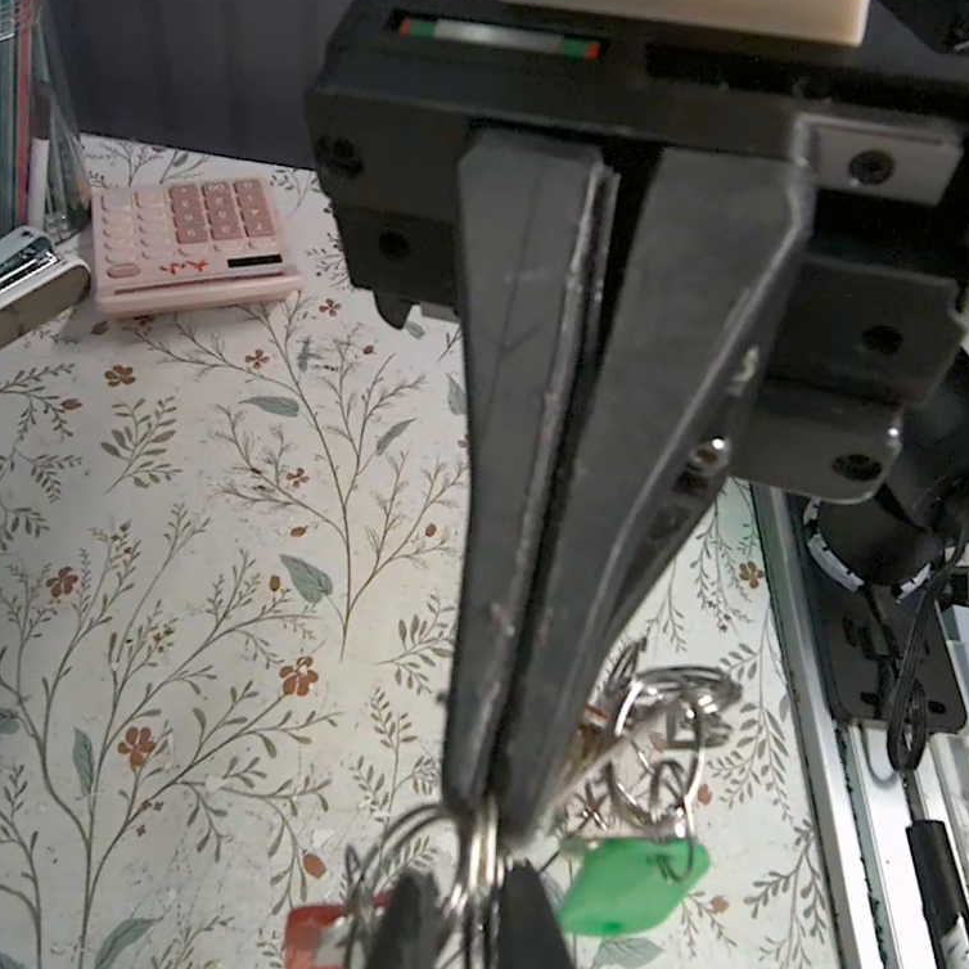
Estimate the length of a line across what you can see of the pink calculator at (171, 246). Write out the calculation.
Physical size: about 11.4 cm
Edge pixels: (96, 253), (281, 238)
Apparent size = sqrt((281 - 96)^2 + (253 - 238)^2) = 186 px
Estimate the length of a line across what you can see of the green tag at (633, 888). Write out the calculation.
Physical size: about 5.6 cm
Edge pixels: (569, 888), (693, 888)
Apparent size = 693 - 569 = 124 px
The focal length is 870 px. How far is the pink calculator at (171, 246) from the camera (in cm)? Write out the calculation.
Depth = focal length * physical size / apparent size = 870 * 11.4 / 186 = 53.3 cm
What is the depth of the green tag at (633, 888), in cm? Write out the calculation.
Depth = focal length * physical size / apparent size = 870 * 5.6 / 124 = 39.3 cm
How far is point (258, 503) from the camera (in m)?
0.473
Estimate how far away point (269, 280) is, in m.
0.530
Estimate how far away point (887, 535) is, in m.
0.449
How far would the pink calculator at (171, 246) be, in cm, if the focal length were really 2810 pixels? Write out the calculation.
Depth = focal length * physical size / apparent size = 2810 * 11.4 / 186 = 172.2 cm
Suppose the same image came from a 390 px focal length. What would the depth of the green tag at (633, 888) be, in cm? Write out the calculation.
Depth = focal length * physical size / apparent size = 390 * 5.6 / 124 = 17.6 cm
